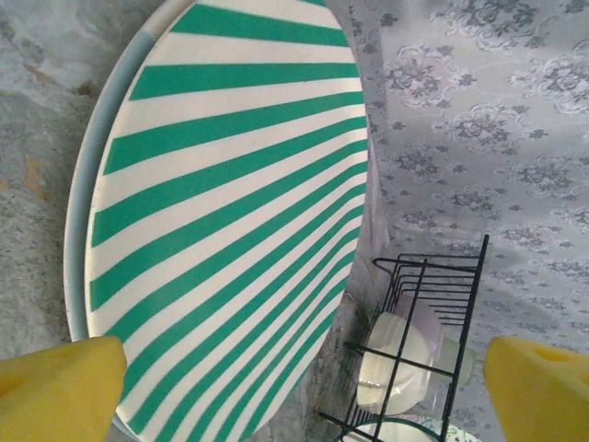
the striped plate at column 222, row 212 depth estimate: 16.2 cm
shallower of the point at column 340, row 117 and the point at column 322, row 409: The point at column 340, row 117
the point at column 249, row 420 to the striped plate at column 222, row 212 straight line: 13.3 cm
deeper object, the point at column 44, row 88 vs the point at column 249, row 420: The point at column 249, row 420
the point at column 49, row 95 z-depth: 10.0 cm
